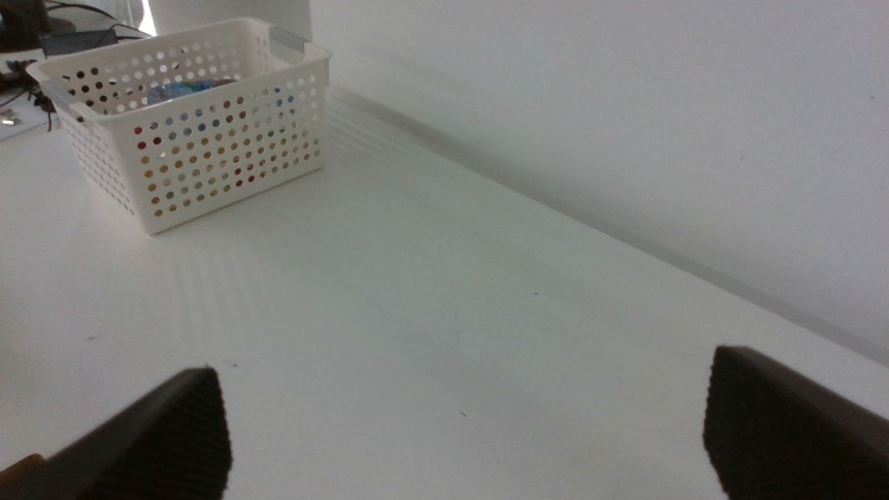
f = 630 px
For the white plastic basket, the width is 275 mm.
